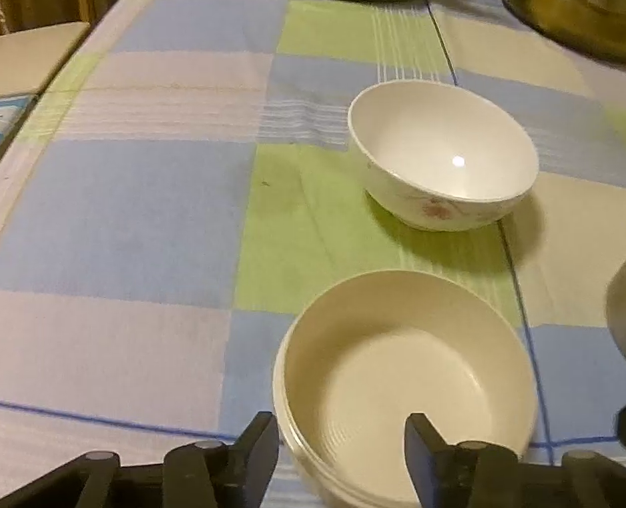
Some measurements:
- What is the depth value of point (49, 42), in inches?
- The depth is 45.6 inches.
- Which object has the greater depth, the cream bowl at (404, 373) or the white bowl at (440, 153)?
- It's the white bowl.
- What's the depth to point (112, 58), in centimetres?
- The camera is 45.3 centimetres from point (112, 58).
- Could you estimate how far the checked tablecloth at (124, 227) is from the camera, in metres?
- That's 0.314 metres.
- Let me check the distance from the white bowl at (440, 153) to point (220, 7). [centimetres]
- Looks like 35.7 centimetres.
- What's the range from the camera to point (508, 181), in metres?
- Roughly 0.304 metres.
